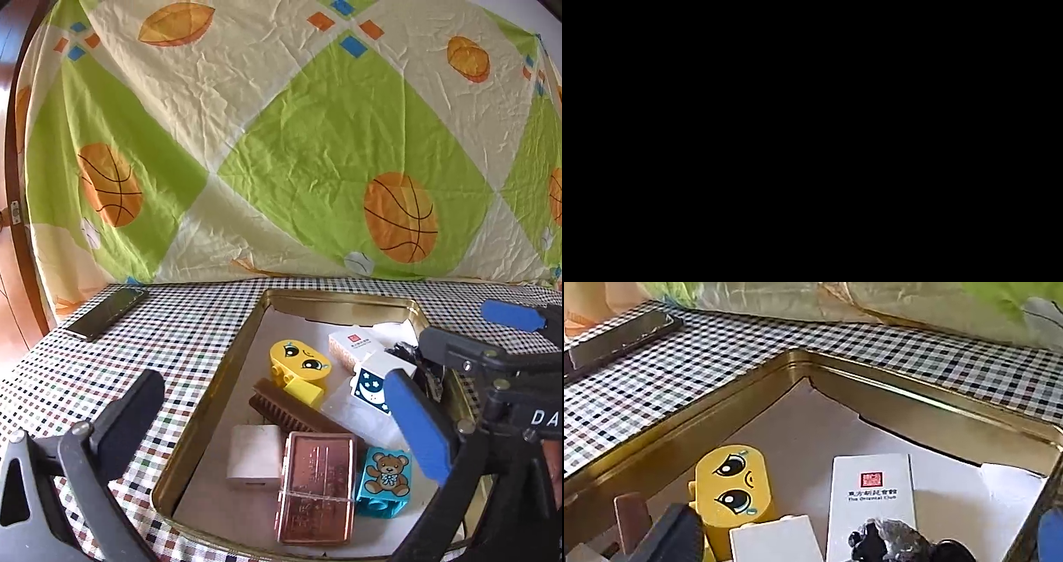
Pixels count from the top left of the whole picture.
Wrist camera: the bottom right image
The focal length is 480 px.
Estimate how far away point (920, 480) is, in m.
0.274
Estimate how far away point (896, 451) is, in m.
0.297
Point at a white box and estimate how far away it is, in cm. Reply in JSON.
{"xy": [870, 497], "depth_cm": 22.6}
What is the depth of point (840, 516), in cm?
21.7
